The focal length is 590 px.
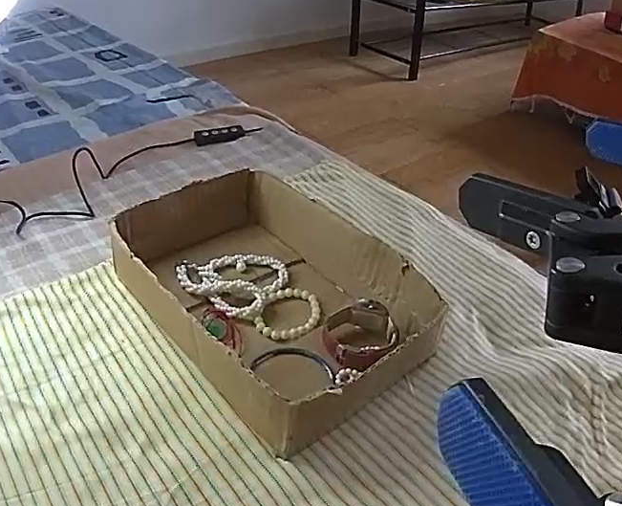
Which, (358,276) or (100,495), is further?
(358,276)

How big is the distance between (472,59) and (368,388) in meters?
2.178

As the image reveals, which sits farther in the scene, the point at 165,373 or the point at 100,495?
the point at 165,373

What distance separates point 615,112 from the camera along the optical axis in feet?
5.126

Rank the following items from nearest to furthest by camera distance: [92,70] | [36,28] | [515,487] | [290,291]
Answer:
1. [515,487]
2. [290,291]
3. [92,70]
4. [36,28]

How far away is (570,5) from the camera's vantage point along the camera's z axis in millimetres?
2932

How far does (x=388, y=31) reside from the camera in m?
2.457

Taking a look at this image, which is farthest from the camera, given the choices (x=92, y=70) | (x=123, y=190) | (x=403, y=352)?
(x=92, y=70)

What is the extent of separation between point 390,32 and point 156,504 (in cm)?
243.5

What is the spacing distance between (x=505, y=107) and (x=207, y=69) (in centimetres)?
104.9

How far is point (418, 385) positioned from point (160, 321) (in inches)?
8.45

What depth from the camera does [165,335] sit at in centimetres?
47.4

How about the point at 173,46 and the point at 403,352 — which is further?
the point at 173,46

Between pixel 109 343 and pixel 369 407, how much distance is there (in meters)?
0.215

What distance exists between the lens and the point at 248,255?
0.560 m

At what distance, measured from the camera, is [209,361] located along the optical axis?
414mm

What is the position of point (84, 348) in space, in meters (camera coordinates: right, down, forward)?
(-0.182, 0.080, 0.451)

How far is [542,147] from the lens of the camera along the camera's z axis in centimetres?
165.1

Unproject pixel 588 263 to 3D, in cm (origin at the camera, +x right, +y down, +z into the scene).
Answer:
(6.8, 0.3, 13.2)

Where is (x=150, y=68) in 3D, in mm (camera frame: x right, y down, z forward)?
(-308, -363, 1084)

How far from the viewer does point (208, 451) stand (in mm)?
387

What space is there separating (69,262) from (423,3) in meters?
1.715

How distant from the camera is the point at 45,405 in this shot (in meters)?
0.399
